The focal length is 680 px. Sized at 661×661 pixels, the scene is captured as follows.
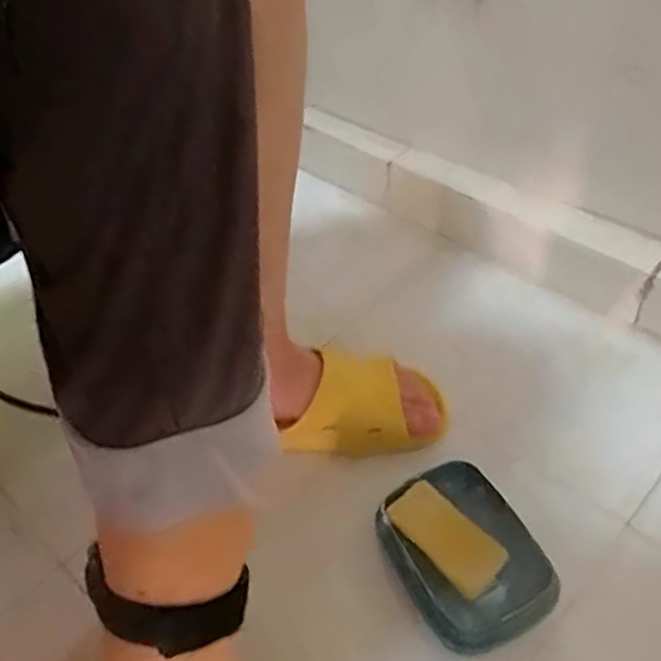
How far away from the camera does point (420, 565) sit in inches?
20.52

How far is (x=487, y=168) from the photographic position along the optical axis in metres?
0.880

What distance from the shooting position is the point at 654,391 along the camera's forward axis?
71.4 cm

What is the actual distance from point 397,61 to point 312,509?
1.830 ft

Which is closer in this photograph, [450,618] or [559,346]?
[450,618]

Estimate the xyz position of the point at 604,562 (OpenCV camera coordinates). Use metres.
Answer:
(0.228, 0.193, 0.565)

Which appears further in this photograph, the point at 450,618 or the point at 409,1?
the point at 409,1

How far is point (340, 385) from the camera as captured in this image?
25.44 inches

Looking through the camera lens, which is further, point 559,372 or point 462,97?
point 462,97

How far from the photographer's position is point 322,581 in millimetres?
552

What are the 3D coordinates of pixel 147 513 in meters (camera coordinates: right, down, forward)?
(-0.076, 0.076, 0.283)

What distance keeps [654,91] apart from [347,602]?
0.599 meters

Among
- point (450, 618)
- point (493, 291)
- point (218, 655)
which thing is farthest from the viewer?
point (493, 291)

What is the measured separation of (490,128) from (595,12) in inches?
7.52

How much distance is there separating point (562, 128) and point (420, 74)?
0.187 meters

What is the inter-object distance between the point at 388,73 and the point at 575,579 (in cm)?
62.0

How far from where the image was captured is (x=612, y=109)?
2.494 ft

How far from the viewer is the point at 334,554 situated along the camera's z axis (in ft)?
1.861

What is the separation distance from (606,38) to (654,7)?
2.59 inches

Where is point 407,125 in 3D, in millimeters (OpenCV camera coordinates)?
(103, -277, 916)

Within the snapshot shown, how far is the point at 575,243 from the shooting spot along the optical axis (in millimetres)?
813

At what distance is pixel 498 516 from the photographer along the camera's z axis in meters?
0.540

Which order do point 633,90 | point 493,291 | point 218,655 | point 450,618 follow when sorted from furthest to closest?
point 493,291, point 633,90, point 450,618, point 218,655
